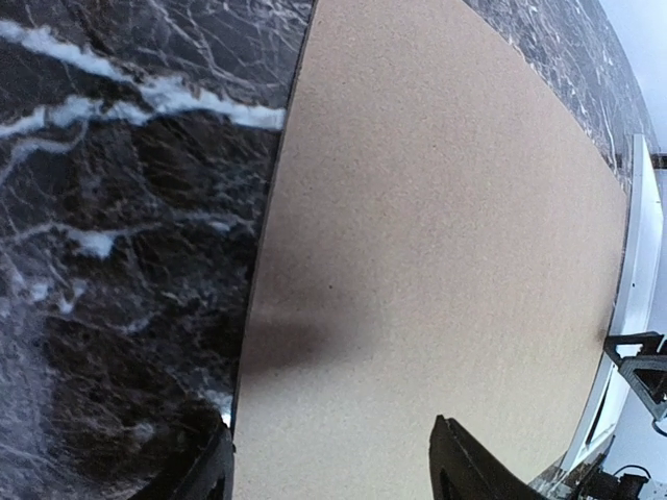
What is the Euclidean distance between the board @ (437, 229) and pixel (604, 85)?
Approximately 30.6 cm
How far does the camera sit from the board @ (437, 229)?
Approximately 12.8 cm
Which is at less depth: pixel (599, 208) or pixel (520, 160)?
Pixel (520, 160)
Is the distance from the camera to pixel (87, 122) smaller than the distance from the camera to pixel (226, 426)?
Yes
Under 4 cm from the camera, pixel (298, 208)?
No
